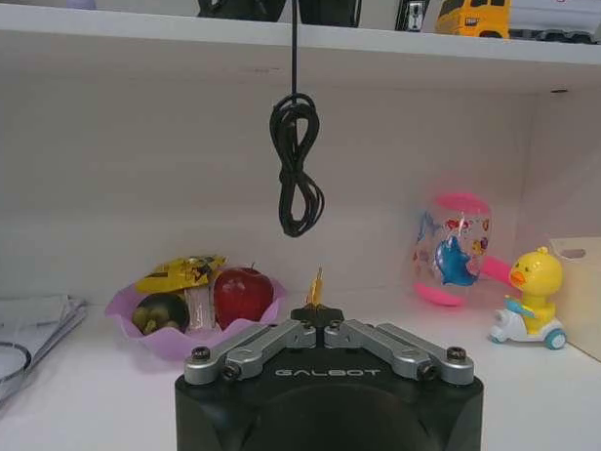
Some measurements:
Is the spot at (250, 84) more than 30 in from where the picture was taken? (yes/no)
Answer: No
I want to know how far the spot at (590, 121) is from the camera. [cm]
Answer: 54.6 cm.
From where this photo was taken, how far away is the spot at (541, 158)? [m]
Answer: 0.630 m.
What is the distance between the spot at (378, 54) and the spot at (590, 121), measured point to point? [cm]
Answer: ~39.6 cm
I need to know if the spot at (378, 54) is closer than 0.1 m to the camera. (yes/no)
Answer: No
